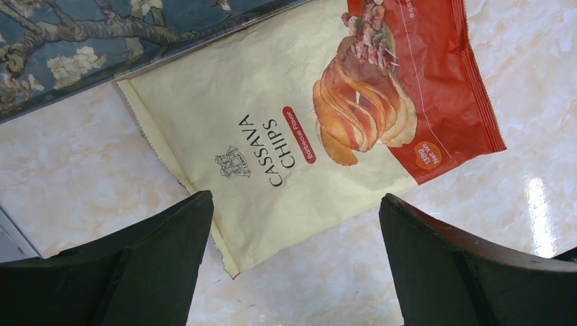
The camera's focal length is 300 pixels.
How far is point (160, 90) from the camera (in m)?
0.231
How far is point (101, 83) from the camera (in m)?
0.225
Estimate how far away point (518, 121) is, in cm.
30.2
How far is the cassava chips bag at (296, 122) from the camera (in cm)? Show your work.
Real size ≈ 28.5 cm
Endpoints: (178, 178), (468, 42)
Apparent size = √((468 - 178)² + (178 - 42)²) = 320 px
Depth = focal length × real size / apparent size = 300 × 28.5 / 320 = 26.7 cm
